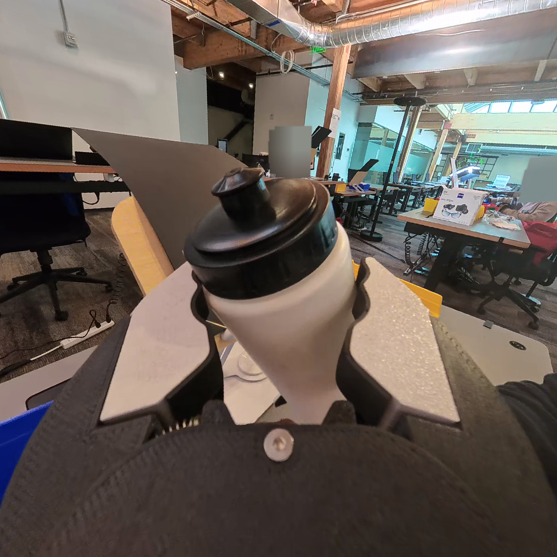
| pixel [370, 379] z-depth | 65 mm |
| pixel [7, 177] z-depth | 1122 mm |
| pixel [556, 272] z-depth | 1889 mm |
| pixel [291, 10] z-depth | 3187 mm |
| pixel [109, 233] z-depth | 3047 mm |
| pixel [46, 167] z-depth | 1092 mm |
